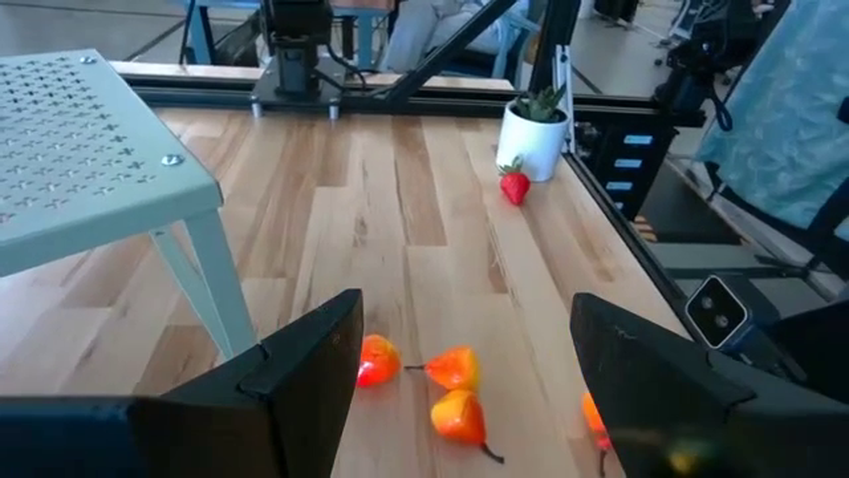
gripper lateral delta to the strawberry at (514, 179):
8 centimeters to the right
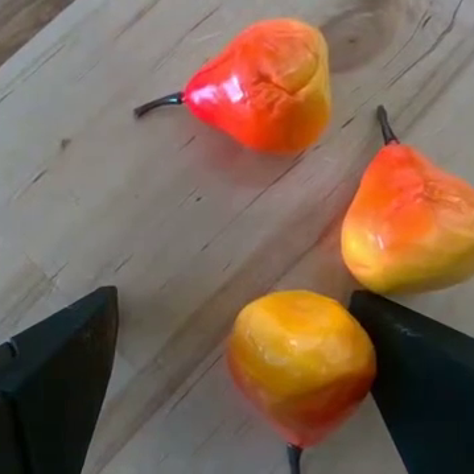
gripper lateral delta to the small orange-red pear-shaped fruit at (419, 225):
4 centimeters to the right
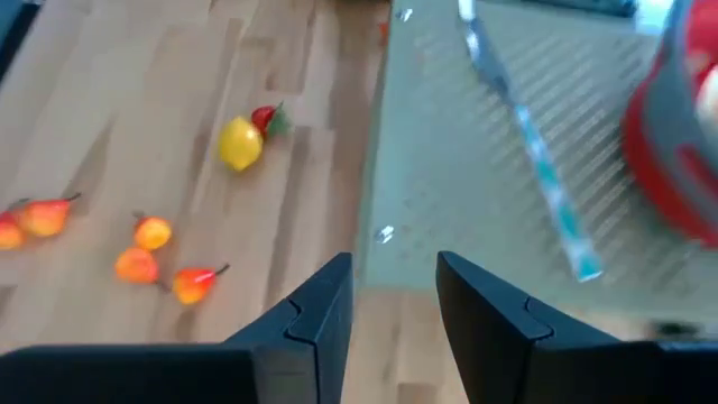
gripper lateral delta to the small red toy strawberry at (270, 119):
11 centimeters to the left
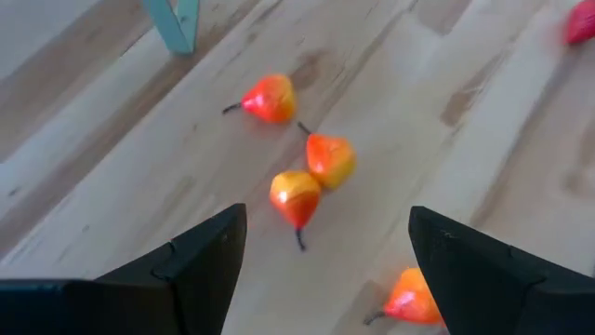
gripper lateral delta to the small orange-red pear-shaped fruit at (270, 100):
3 centimeters to the left
